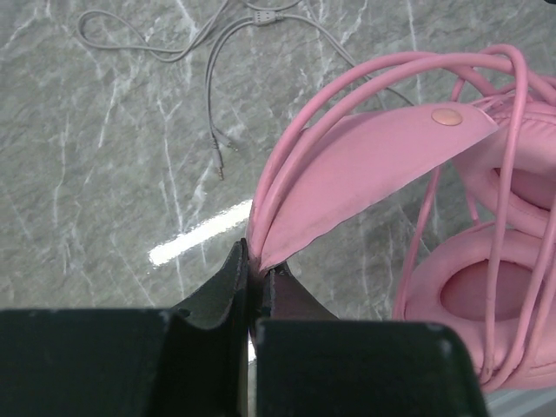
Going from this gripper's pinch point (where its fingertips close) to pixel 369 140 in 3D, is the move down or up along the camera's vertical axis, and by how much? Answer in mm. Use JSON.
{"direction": "up", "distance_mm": 45}

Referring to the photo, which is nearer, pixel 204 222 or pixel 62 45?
pixel 204 222

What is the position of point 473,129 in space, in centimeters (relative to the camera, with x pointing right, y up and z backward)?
(8.0, 3.3, -13.7)

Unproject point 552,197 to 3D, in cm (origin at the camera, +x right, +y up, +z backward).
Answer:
(13.9, 0.7, -17.0)

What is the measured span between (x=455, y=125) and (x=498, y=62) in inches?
1.35

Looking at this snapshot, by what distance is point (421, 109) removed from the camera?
0.142 metres

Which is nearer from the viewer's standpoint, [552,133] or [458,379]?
[458,379]

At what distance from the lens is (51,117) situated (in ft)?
1.307

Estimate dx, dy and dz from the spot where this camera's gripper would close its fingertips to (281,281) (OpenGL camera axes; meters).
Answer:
(0.007, -0.003, 0.053)

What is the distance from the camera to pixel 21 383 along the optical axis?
30mm

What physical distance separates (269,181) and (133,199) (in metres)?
0.301

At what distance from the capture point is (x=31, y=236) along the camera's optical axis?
0.388 metres

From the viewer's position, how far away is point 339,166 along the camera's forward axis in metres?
0.125

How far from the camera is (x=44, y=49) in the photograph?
1.330ft

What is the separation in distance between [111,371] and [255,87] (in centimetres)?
39.0

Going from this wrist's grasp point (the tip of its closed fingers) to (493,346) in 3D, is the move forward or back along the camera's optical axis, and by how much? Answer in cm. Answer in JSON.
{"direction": "forward", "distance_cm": 2.5}

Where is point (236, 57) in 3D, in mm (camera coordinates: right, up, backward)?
(-46, 177, -392)

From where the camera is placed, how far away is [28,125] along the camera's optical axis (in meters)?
0.399

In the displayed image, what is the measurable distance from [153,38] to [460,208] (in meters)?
0.401

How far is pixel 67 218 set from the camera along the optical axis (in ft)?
1.272

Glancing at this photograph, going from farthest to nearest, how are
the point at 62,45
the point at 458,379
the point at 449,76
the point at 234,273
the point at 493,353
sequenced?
1. the point at 62,45
2. the point at 449,76
3. the point at 493,353
4. the point at 234,273
5. the point at 458,379

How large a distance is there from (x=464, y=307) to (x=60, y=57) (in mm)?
488

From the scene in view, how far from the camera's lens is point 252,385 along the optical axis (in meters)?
0.063

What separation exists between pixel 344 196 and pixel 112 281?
34.4 centimetres

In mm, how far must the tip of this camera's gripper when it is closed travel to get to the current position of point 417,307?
126

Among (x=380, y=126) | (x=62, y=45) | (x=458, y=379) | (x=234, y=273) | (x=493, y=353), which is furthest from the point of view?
(x=62, y=45)
